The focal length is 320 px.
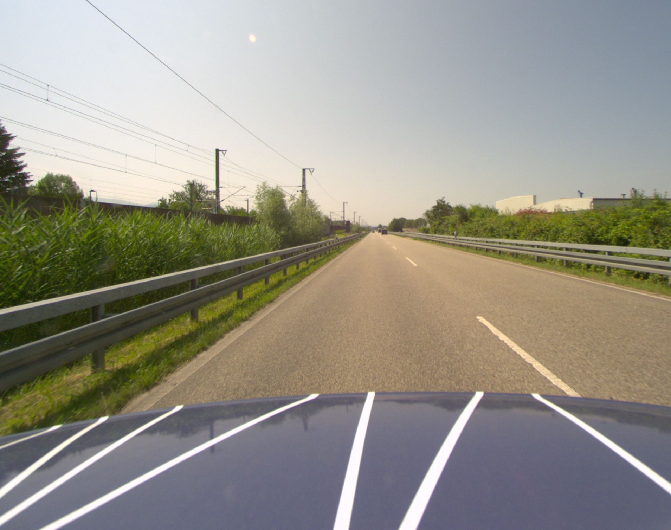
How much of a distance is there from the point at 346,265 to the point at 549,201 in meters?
71.5

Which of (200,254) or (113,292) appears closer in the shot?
(113,292)

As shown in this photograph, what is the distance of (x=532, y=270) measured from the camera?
35.4 ft

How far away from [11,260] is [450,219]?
29548 millimetres

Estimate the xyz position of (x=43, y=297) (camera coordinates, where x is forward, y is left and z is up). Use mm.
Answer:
(5194, 4121, -422)

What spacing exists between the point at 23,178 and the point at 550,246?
262 feet

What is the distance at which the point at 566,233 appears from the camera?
12588mm

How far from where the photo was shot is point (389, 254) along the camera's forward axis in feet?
67.5

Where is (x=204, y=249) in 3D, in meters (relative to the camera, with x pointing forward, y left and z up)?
(9.18, 3.47, 0.47)

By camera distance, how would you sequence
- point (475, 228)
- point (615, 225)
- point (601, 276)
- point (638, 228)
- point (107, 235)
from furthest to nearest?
point (475, 228)
point (615, 225)
point (638, 228)
point (601, 276)
point (107, 235)

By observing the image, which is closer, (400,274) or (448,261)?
(400,274)

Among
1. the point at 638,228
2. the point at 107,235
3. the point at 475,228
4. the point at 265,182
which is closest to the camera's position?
the point at 107,235

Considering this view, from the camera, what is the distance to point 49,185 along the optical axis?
147ft

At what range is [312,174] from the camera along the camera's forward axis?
45.2 metres

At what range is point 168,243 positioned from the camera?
28.2 ft

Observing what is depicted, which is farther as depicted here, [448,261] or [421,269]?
[448,261]

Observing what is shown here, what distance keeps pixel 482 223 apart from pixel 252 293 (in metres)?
18.9

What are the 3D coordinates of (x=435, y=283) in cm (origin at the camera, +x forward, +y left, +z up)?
(931, -303, -55)

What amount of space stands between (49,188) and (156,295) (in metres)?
51.7

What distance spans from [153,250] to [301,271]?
6572 mm

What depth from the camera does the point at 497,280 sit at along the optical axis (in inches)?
364

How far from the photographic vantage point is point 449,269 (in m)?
12.2

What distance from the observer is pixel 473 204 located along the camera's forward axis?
32128 millimetres
